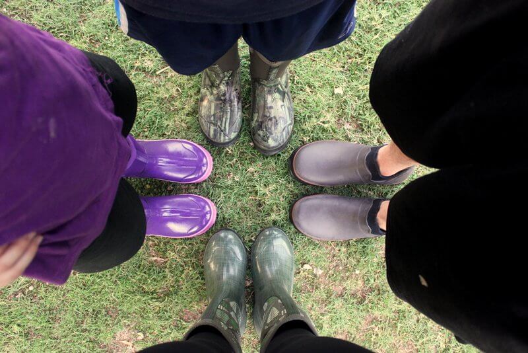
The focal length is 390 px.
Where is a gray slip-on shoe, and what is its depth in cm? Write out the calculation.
Position in the image: (337, 165)
Endpoints: (290, 158), (411, 173)
Size in the image = √((411 − 290)² + (173 − 158)²) = 122 px
True size ≈ 28.4 cm
Distance = focal length × true size / size in the image = 390 × 28.4 / 122 = 90.8 cm
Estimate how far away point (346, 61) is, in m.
0.976
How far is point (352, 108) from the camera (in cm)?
97.3
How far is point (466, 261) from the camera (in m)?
0.447
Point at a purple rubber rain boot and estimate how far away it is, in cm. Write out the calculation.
Position in the image: (168, 160)
Endpoints: (130, 156), (212, 164)
Size in the image = √((212 − 130)² + (164 − 156)²) = 82 px
True size ≈ 18.8 cm
Distance = focal length × true size / size in the image = 390 × 18.8 / 82 = 89.4 cm
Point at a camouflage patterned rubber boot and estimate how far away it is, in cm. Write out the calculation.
Position in the image: (270, 104)
Endpoints: (259, 53), (274, 153)
Size in the image = √((274 − 259)² + (153 − 53)²) = 101 px
True size ≈ 23.3 cm
Distance = focal length × true size / size in the image = 390 × 23.3 / 101 = 90.0 cm
